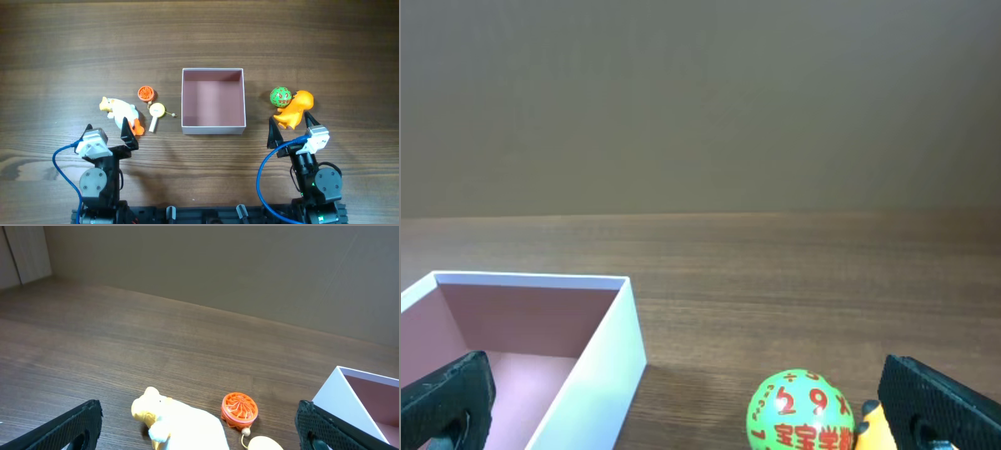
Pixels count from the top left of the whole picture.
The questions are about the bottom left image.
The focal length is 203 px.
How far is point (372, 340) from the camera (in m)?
0.61
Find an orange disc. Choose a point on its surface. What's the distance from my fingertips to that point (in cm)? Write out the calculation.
Where the fingertips would meet: at (198, 409), depth ≈ 9.5 cm
Orange disc: at (240, 409), depth ≈ 28.5 cm
Ahead = object depth − fingertip depth = 28.5 − 9.5 = 19.0 cm
Right of the fingertips ≈ 5.8 cm
Down from the fingertips ≈ 6.7 cm
Total distance = √(ahead² + right² + down²) = √(19.0² + 5.8² + 6.7²) = 21.0 cm
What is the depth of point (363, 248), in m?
0.49
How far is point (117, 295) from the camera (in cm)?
58.8
